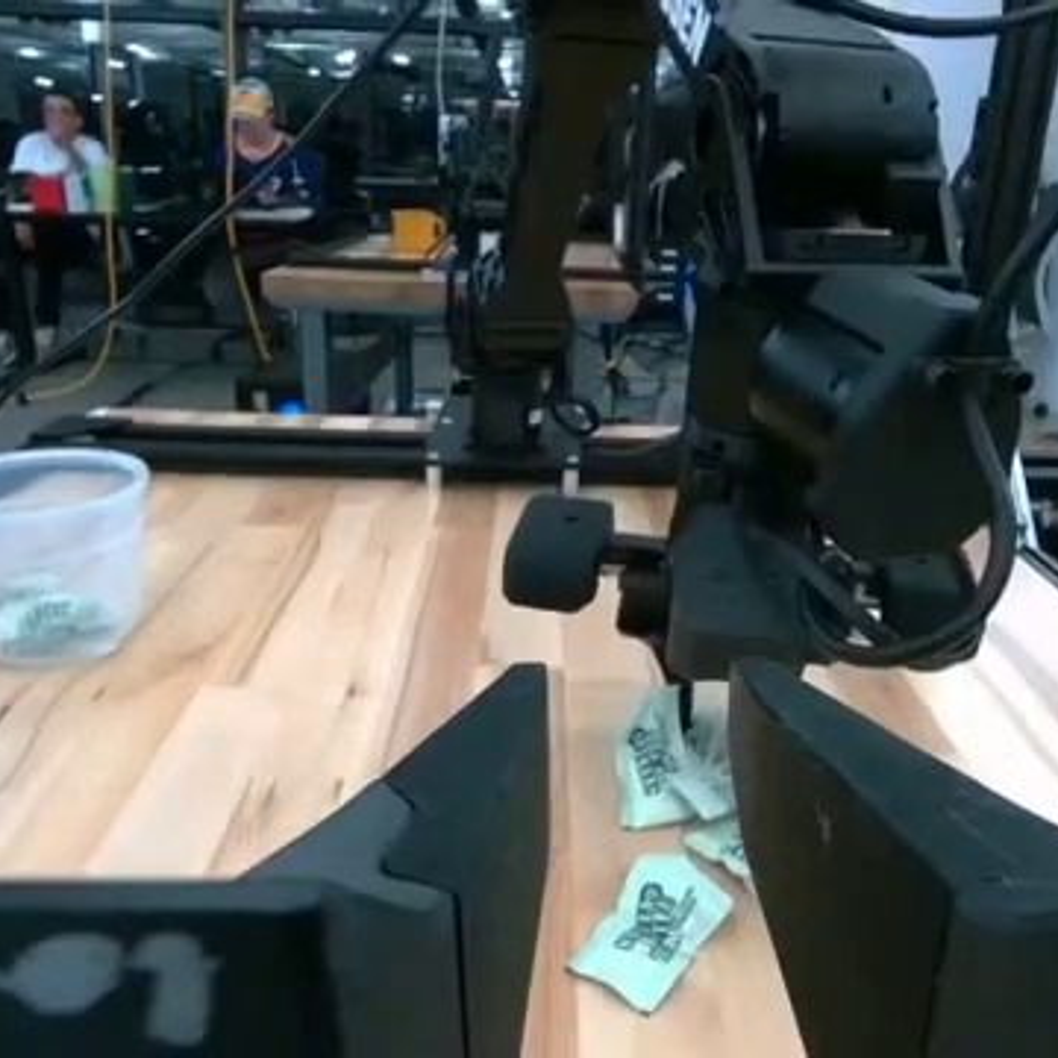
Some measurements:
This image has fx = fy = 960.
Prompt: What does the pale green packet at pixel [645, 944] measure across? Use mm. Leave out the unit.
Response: 30

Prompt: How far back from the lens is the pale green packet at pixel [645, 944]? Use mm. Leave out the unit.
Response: 314

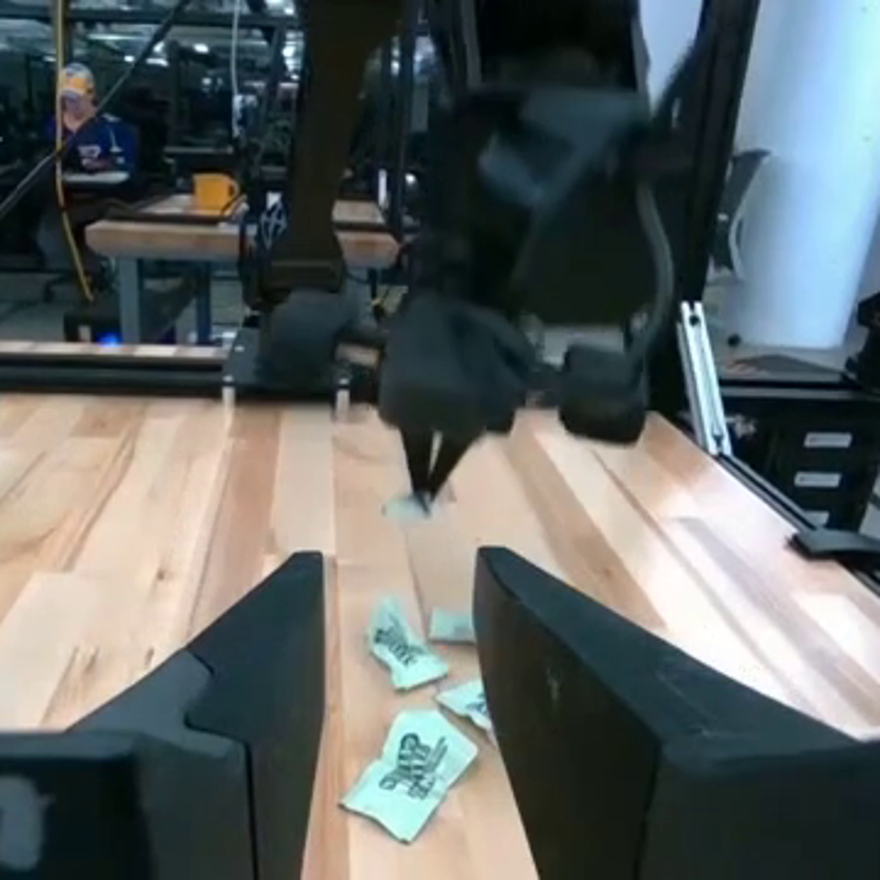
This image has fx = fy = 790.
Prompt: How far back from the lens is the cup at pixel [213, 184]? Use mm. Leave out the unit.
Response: 2235

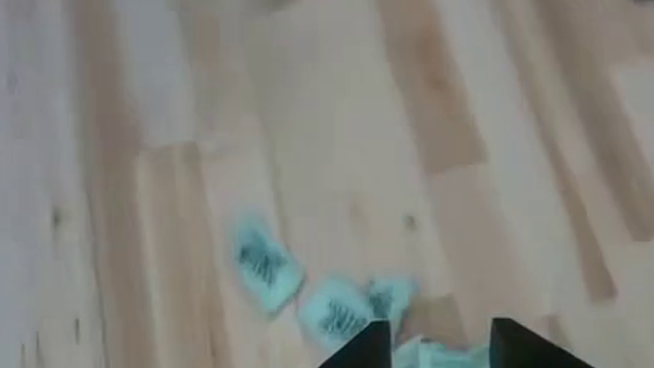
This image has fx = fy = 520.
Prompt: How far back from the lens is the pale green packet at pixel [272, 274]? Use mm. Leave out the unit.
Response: 313

